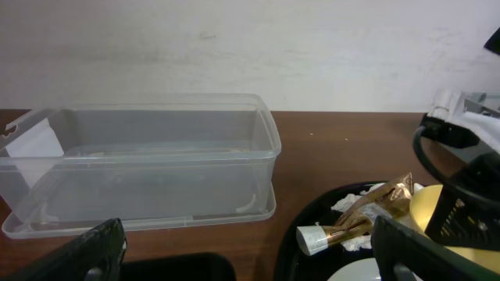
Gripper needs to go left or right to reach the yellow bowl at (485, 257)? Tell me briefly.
Aligning the TCP with the yellow bowl at (485, 257) requires a shift to the right.
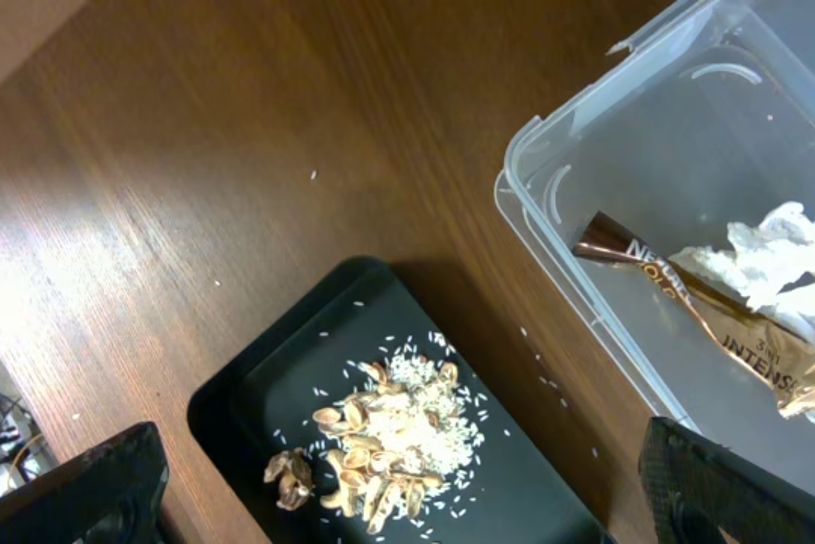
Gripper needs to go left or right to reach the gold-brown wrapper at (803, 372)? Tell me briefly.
Aligning the TCP with the gold-brown wrapper at (803, 372) requires a shift to the right.
